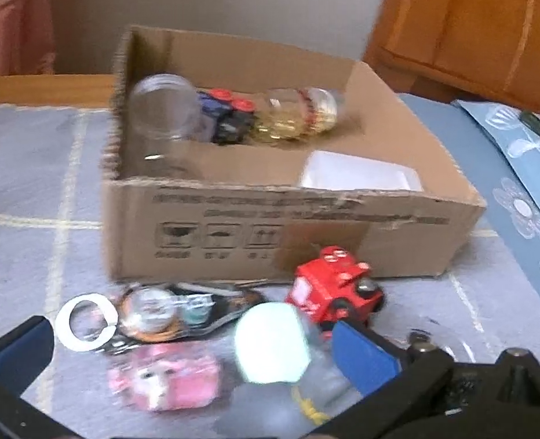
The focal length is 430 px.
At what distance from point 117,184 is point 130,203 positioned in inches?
0.49

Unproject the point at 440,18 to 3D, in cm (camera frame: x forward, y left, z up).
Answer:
(78.7, -37.3, 41.0)

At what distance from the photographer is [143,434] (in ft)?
0.596

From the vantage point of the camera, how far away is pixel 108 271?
23.1 cm

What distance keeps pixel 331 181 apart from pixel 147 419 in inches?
7.19

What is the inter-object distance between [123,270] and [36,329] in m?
0.124

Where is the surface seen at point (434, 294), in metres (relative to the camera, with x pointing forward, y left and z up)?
(0.317, -0.130, -0.057)

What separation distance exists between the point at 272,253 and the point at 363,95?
260 mm

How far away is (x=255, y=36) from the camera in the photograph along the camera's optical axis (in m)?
0.935

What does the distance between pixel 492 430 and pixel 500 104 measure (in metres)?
0.975

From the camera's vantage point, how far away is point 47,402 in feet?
0.579

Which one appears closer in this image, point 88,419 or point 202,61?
point 88,419

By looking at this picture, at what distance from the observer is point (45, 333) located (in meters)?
0.114

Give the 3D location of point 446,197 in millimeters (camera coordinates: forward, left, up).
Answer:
(260, -114, 14)

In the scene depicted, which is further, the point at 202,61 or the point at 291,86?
the point at 291,86

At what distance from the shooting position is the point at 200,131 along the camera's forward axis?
329 mm

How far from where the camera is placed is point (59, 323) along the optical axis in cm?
20.9

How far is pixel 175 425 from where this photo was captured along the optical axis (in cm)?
19.0

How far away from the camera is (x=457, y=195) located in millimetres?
306

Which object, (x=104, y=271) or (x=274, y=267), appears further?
(x=274, y=267)

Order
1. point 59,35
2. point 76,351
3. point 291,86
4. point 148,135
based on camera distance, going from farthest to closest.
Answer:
point 59,35 > point 291,86 > point 148,135 > point 76,351

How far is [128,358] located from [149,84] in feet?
0.610

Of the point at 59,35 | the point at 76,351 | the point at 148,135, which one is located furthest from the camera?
the point at 59,35
